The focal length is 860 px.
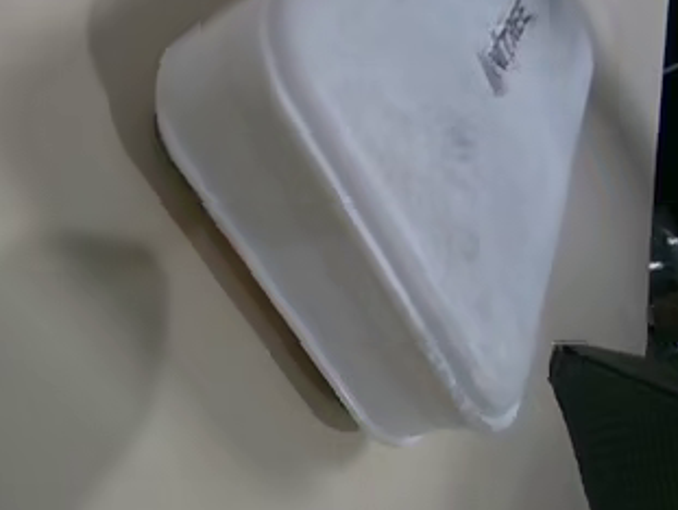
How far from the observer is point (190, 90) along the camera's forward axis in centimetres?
12.7

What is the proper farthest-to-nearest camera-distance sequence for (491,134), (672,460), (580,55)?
(580,55) → (491,134) → (672,460)

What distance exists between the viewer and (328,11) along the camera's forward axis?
13.1 cm

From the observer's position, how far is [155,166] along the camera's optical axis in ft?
0.443

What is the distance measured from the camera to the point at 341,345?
14.1cm

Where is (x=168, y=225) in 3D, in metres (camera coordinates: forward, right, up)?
(0.134, -0.027, 0.005)

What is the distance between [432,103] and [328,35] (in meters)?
0.028

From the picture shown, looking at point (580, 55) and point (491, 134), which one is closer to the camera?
point (491, 134)

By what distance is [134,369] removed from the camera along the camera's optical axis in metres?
0.119

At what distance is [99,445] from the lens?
11.0 centimetres

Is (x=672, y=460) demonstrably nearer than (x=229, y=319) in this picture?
Yes

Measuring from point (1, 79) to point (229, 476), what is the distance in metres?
0.067

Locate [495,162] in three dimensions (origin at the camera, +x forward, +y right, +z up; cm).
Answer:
(16.6, 2.8, 1.7)

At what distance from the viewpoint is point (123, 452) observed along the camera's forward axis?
0.372 ft

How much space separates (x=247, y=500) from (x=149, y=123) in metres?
0.062

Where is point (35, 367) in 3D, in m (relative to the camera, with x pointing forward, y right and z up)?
(0.105, -0.039, -0.014)

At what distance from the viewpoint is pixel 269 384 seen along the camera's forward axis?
0.143 m

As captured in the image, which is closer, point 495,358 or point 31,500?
point 31,500

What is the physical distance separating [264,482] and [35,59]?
7.3 centimetres

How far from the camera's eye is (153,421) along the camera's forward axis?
12.0 cm

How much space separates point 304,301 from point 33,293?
4.6cm

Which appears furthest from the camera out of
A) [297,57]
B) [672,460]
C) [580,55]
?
[580,55]

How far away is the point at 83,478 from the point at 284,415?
45 millimetres
